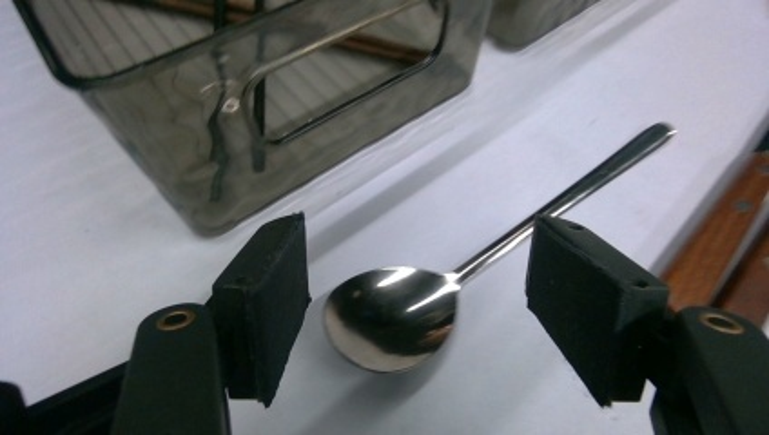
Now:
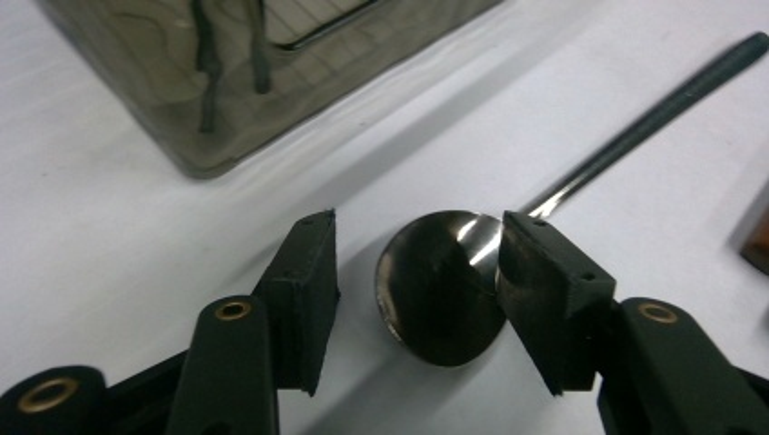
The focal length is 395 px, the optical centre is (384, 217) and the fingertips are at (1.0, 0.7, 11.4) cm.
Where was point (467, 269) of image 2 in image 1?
[410, 312]
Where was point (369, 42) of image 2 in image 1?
[348, 127]
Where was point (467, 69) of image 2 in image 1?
[427, 149]
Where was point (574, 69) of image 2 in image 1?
[514, 149]
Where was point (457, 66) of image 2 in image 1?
[420, 145]
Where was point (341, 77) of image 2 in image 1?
[324, 155]
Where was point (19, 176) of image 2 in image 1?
[66, 232]
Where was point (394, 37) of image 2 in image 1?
[369, 123]
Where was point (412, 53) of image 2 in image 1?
[383, 136]
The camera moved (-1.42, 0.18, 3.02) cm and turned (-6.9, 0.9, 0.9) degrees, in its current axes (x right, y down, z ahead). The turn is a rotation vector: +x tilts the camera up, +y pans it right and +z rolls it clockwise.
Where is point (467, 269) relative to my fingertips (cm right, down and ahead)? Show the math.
Match in image 1: (410, 312)
Lens distortion: small
Corrected for the turn = (410, 312) rotated by (6.9, -0.9, -0.9) degrees = (404, 262)
Parallax in x = 404 - 467 = -63 px
Pixels from centre = 404 - 384 = 20 px
Depth = (focal length · move right - pixels from centre · move ahead) / parallax = (395 · (-1.42) - 20 · 3.02) / (-63) = (-560.9 - 60.4) / (-63) = -621.3 / (-63) = 9.9 cm
Right of the camera = (x - centre x) · depth / focal length = (467 - 384) · 9.9 / 395 = 2.1 cm
Down from the camera = (y - centre y) · depth / focal length = (269 - 217) · 9.9 / 395 = 1.3 cm
Offset = (right, down, depth) - fingertips = (2.1, 1.3, 9.9) - (1.0, 0.7, 11.4) = (1.1, 0.6, -1.5) cm
Is that point where the fingertips would close? yes
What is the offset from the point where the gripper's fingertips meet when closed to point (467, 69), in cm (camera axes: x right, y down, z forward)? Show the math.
Match in image 1: (427, 149)
Lens distortion: small
Corrected for the turn = (427, 149) rotated by (6.9, -0.9, -0.9) degrees = (420, 98)
Parallax in x = 420 - 467 = -47 px
Pixels from centre = 420 - 384 = 36 px
Depth = (focal length · move right - pixels from centre · move ahead) / parallax = (395 · (-1.42) - 36 · 3.02) / (-47) = (-560.9 - 108.72) / (-47) = -669.62 / (-47) = 14.2 cm
Right of the camera = (x - centre x) · depth / focal length = (467 - 384) · 14.2 / 395 = 3.0 cm
Down from the camera = (y - centre y) · depth / focal length = (69 - 217) · 14.2 / 395 = -5.3 cm
Offset = (right, down, depth) - fingertips = (3.0, -5.3, 14.2) - (1.0, 0.7, 11.4) = (2.0, -6.0, 2.8) cm
Is that point where the fingertips would close? no
